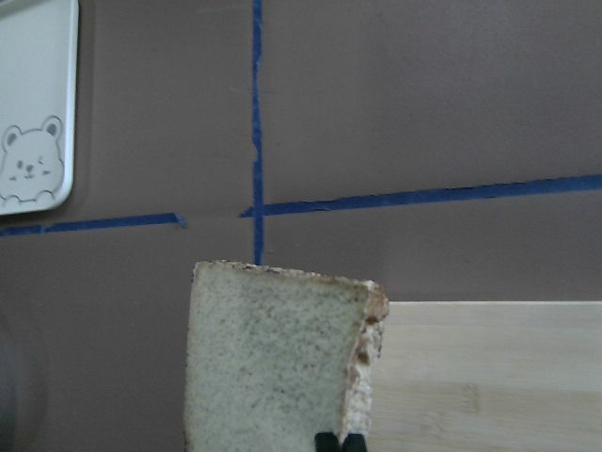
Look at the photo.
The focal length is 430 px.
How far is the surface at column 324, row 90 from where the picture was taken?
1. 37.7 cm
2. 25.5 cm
1. 37.7 cm

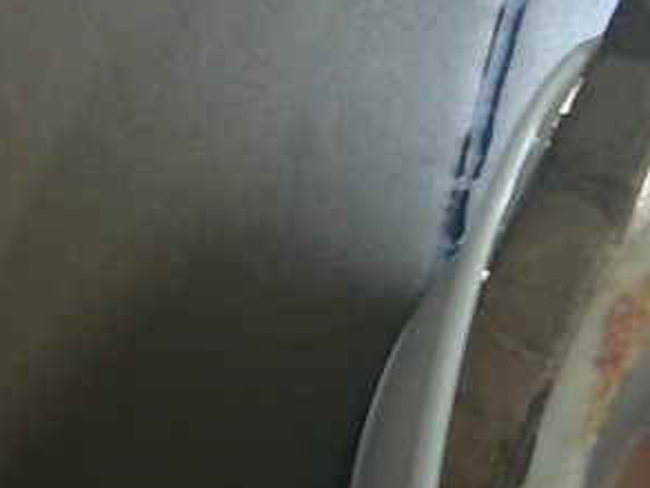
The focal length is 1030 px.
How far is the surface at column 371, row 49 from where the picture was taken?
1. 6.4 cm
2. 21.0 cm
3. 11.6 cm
2. 21.0 cm

